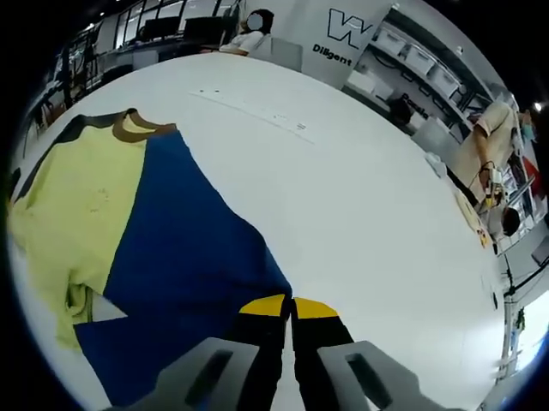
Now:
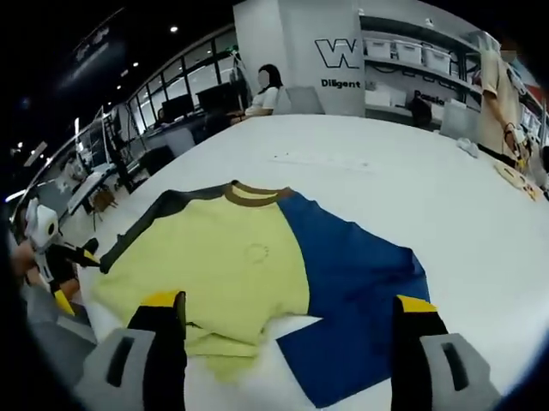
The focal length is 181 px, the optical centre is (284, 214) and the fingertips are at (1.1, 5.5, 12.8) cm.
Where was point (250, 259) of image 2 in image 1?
[89, 207]
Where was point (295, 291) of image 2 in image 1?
[101, 256]
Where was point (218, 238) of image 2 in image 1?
[79, 177]
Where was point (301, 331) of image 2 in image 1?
[101, 324]
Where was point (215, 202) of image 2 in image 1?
[102, 132]
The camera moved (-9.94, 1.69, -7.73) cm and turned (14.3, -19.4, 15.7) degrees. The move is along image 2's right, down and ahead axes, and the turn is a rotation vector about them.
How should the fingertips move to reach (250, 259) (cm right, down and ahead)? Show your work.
Same point in image 1: (89, 207)
Lens distortion: too large to triangulate
Depth by eye: about 22.6 cm
Right of the camera: about -4.4 cm
Down from the camera: about 5.9 cm
Offset = (right, down, depth) - fingertips = (-4.4, 5.9, 22.6) - (1.1, 5.5, 12.8) = (-5.5, 0.4, 9.8) cm
If I closed now, would that point be between the fingertips? no
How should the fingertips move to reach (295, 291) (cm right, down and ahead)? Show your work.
Same point in image 1: (101, 256)
Lens distortion: too large to triangulate
Depth by eye: about 18.2 cm
Right of the camera: about 1.2 cm
Down from the camera: about 8.3 cm
Offset = (right, down, depth) - fingertips = (1.2, 8.3, 18.2) - (1.1, 5.5, 12.8) = (0.1, 2.8, 5.4) cm
If I closed now, would that point be between the fingertips? no
